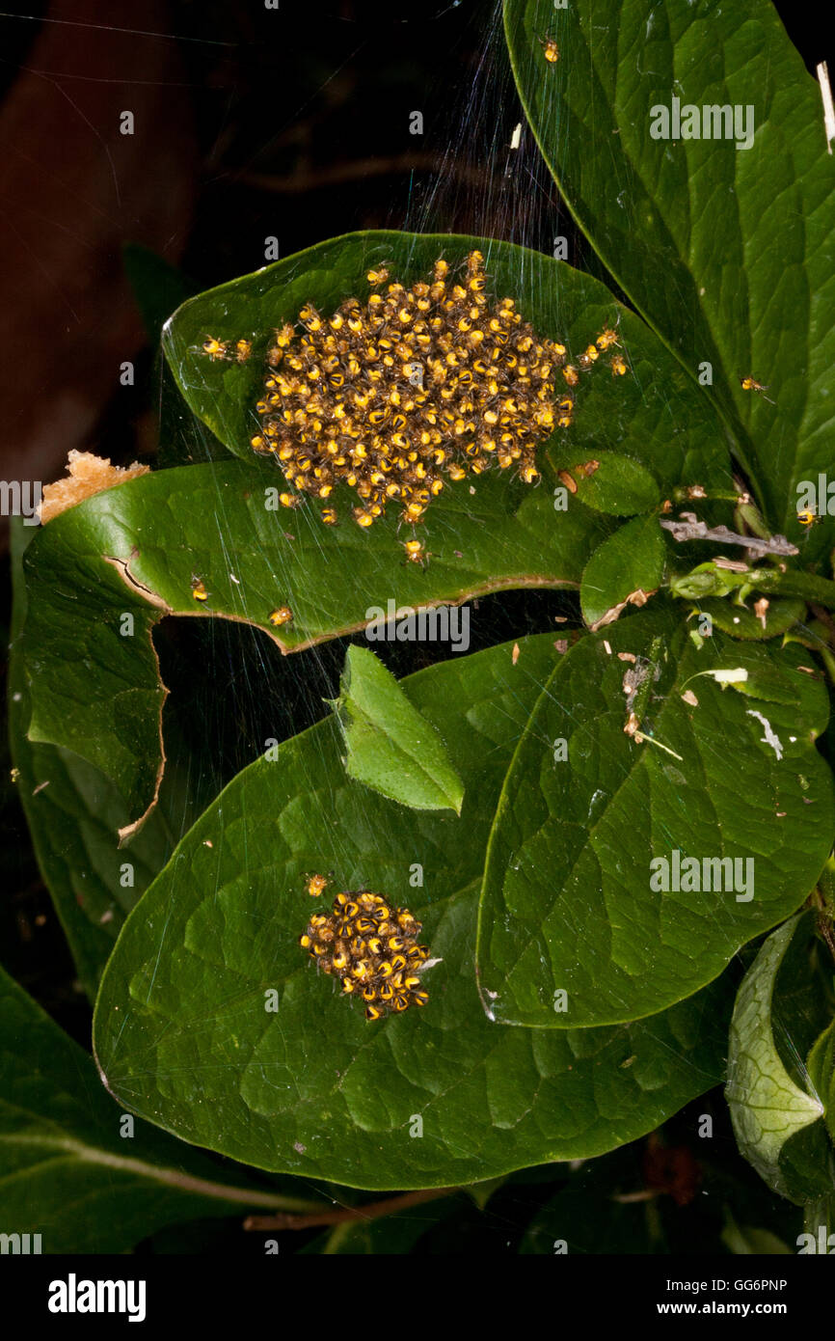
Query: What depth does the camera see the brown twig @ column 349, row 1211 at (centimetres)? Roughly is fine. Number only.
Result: 11
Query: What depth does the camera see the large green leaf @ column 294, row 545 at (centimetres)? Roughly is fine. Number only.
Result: 10
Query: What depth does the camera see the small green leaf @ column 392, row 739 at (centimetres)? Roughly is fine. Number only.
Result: 9
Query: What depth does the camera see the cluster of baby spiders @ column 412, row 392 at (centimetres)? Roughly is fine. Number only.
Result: 9
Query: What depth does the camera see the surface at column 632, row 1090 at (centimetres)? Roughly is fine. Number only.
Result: 10
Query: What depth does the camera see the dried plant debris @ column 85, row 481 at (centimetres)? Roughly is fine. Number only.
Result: 11
